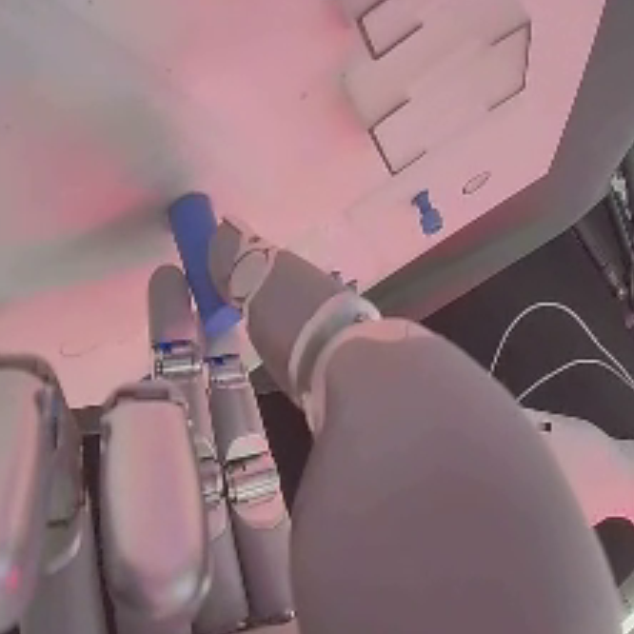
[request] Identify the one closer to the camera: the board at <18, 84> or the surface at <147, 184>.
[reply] the board at <18, 84>
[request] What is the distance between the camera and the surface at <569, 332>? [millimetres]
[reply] 672mm
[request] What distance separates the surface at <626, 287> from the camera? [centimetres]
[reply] 63.7cm
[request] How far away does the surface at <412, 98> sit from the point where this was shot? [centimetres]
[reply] 12.8cm
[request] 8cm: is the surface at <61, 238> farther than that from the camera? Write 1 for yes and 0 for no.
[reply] 1
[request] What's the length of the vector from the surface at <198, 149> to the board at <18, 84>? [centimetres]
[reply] 6.4cm
